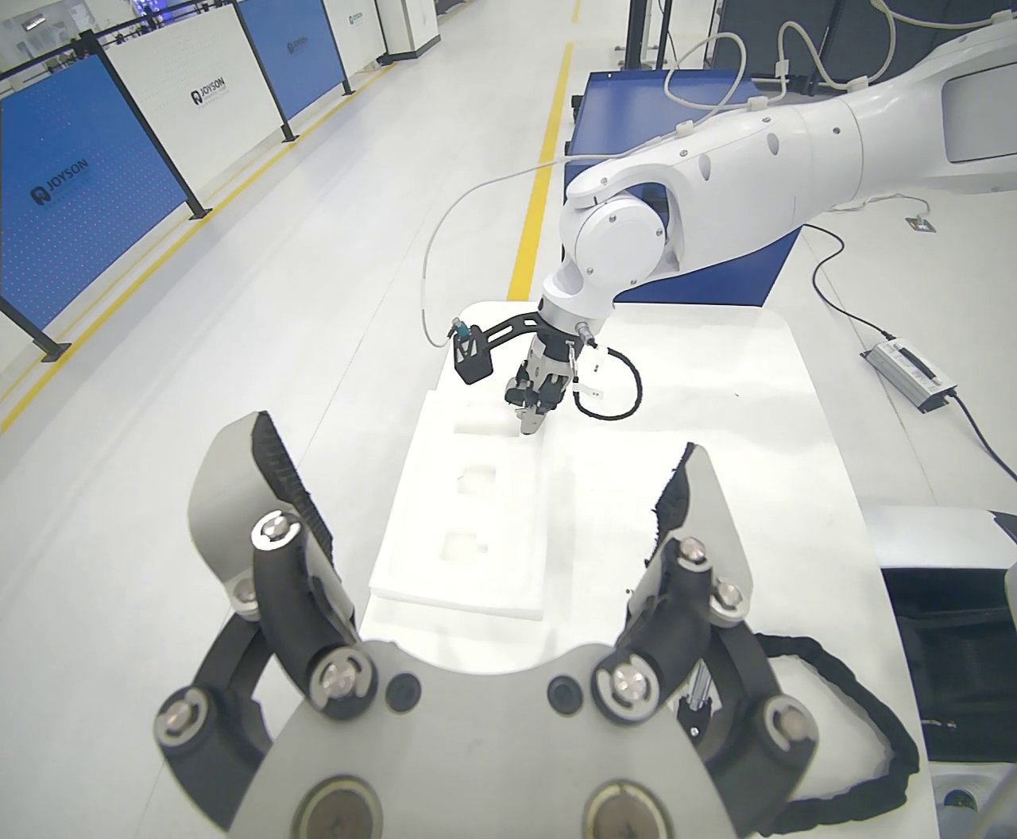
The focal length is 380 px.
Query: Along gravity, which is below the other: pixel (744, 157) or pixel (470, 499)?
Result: pixel (470, 499)
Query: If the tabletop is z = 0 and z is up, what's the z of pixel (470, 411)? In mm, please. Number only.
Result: 31
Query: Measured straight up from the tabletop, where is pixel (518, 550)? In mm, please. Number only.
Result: 34
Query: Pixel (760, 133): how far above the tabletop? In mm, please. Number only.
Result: 372
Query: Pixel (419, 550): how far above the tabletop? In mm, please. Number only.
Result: 35
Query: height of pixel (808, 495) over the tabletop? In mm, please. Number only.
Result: 0
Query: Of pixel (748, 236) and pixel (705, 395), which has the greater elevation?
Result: pixel (748, 236)
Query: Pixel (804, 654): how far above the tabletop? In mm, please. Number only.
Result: 19
